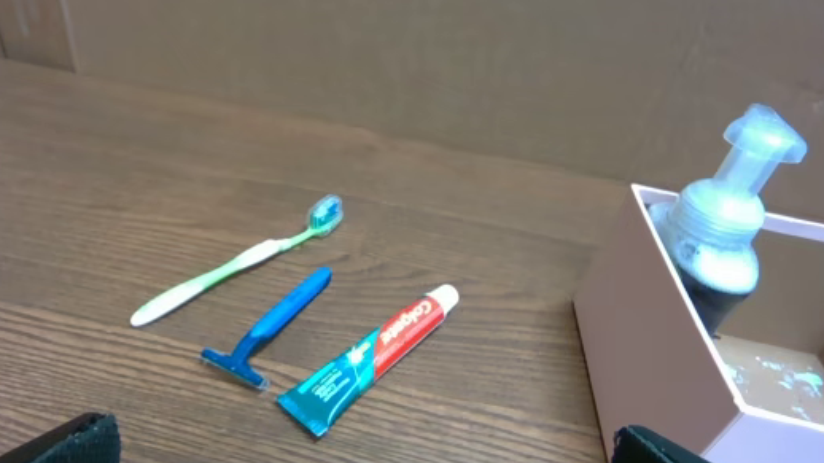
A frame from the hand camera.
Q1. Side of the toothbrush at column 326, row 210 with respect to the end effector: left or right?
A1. Left

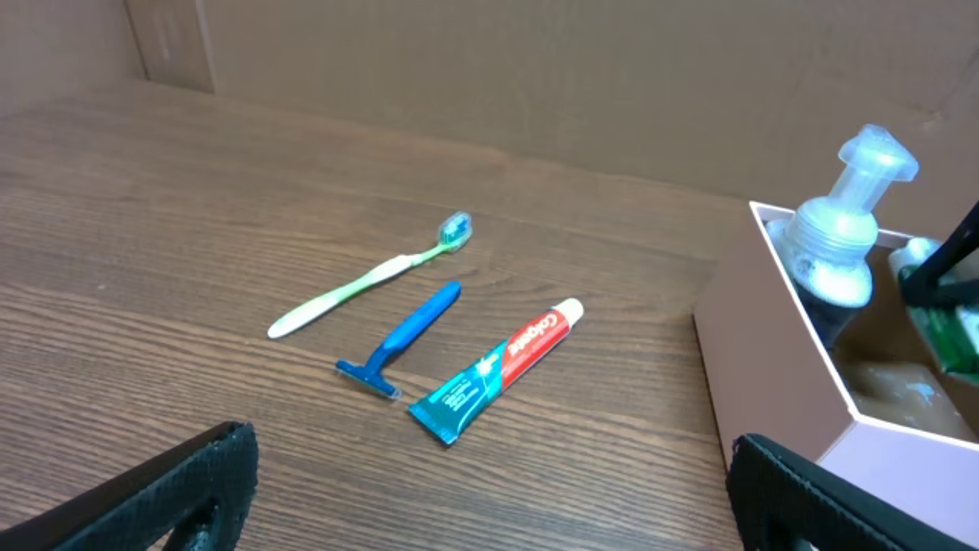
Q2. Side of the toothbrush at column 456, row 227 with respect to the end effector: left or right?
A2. Left

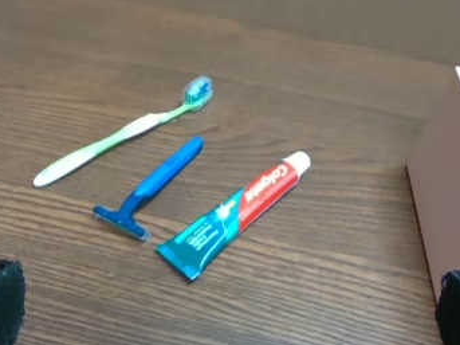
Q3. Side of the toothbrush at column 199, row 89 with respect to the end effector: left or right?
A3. Left

